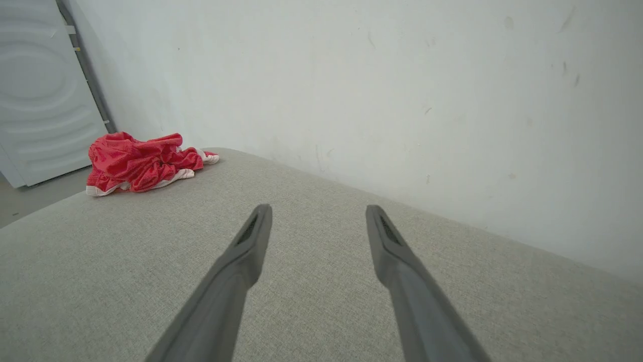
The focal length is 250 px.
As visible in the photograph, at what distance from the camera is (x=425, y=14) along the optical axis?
353 millimetres

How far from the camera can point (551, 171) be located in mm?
346

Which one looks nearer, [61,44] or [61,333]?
[61,333]

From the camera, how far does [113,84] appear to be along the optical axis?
46.35 inches

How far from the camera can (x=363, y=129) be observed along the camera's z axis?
49.8 cm

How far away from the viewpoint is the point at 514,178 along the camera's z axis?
1.242 feet

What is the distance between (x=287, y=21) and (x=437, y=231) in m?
0.473

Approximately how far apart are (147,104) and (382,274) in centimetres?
125.9

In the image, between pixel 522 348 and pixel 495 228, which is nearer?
pixel 522 348

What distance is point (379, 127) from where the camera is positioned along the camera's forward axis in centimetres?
47.6

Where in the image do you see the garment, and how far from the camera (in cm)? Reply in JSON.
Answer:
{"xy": [143, 161], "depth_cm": 38.2}

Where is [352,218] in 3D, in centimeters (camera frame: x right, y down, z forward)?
(4.6, 5.4, 34.3)

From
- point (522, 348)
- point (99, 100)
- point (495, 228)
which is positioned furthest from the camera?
point (99, 100)

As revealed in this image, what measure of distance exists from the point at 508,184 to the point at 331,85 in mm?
356

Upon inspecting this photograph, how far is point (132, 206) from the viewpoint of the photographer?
1.191 feet

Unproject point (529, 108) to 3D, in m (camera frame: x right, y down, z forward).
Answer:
(0.287, -0.098, 0.329)

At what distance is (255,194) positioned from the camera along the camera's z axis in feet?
1.265

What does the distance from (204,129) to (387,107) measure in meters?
0.662
